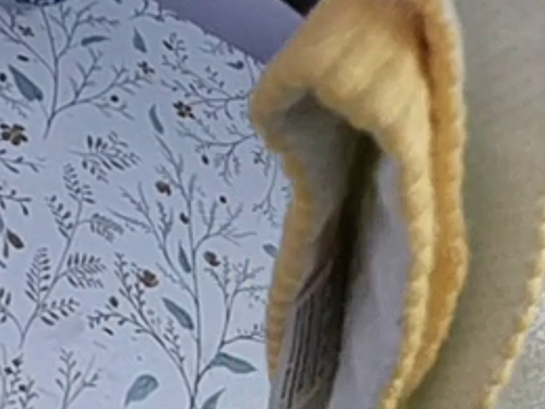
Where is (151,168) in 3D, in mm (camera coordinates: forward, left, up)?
(464, 79, 23)

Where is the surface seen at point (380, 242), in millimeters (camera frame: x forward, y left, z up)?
(84, -13, -5)

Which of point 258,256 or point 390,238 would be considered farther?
point 258,256

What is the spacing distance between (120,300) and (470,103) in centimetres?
31.5

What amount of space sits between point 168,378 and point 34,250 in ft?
0.311

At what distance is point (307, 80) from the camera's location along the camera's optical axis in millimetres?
73

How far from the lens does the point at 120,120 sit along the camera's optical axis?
0.476m

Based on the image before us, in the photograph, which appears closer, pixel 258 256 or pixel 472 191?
pixel 472 191

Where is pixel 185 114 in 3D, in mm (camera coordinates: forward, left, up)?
(533, 66, 68)

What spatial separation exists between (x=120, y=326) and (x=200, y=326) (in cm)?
5.2

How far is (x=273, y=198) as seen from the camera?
0.531m

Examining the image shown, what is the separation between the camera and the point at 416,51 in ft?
0.242

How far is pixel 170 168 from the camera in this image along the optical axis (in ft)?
1.564

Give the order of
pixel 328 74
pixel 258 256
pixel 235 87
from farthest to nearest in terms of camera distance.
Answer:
pixel 235 87, pixel 258 256, pixel 328 74

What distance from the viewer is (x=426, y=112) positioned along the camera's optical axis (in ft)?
0.246

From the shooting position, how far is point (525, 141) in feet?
0.260

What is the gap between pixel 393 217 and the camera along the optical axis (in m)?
0.079

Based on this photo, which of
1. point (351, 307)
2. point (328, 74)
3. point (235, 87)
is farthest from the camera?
point (235, 87)

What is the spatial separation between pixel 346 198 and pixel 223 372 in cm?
31.3

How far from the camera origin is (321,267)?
0.092 metres

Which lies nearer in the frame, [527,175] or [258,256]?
[527,175]
